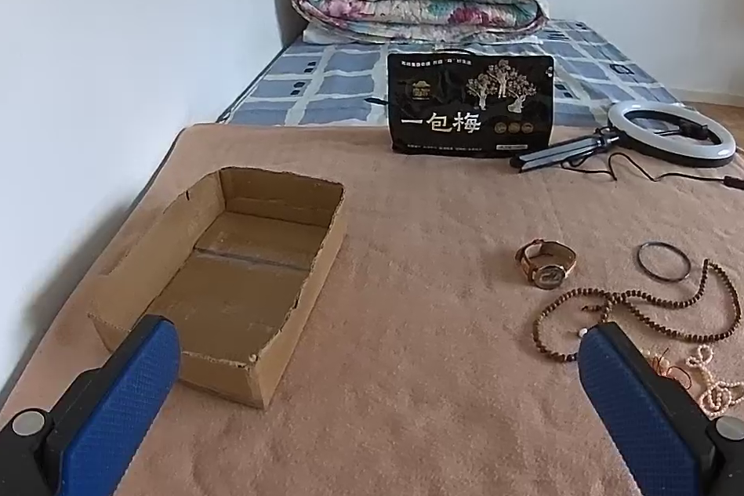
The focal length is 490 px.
[request] Need the farther of the pink blanket seen at (431, 480) and the plain brown cardboard box seen at (235, 261) from the camera.
[reply] plain brown cardboard box
[request] wondering how long the black snack bag is
(in cm) Number only.
[reply] 23.6
[request] The black snack bag seen at (452, 102) and the pink blanket seen at (431, 480): distance in cm? Number only.
[reply] 50.0
[request] Looking at the picture, what's the actual width of the black snack bag in cm? Number only.
[reply] 14.9
